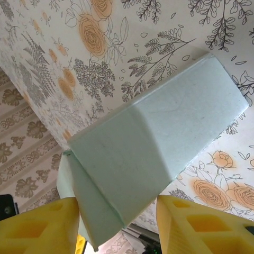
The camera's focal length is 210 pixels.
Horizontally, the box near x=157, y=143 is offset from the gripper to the right.
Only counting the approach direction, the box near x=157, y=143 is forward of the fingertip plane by 0.6 in.
